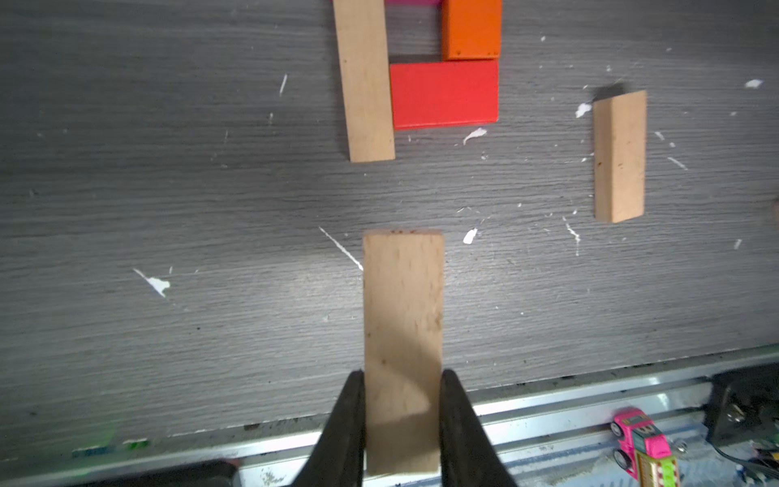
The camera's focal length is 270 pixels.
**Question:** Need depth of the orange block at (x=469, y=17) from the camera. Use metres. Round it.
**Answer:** 0.14 m

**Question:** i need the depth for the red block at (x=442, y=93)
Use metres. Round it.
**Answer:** 0.15 m

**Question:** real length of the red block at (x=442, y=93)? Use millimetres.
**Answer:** 60 mm

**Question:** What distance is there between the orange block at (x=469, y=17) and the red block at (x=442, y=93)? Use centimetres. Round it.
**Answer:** 4 cm

